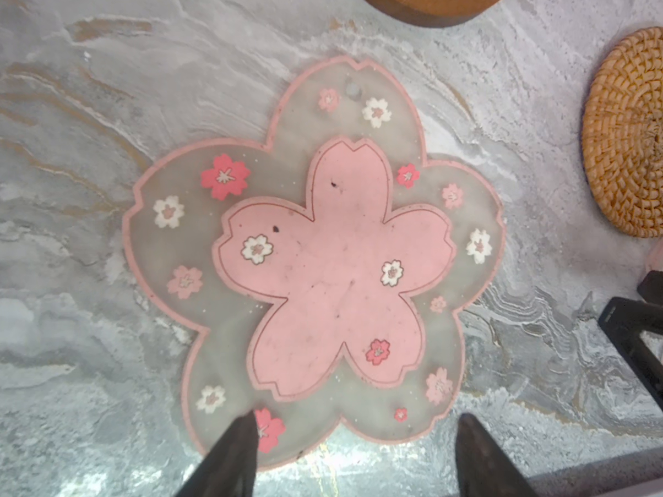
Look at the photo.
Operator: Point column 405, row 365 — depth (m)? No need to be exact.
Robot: about 0.17 m
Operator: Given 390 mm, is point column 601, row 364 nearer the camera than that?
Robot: yes
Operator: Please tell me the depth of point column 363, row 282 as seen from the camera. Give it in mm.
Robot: about 154 mm
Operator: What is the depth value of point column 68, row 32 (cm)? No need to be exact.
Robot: about 12 cm
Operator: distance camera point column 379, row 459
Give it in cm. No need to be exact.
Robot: about 17 cm
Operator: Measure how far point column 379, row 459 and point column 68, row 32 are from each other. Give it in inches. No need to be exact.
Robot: about 7 in
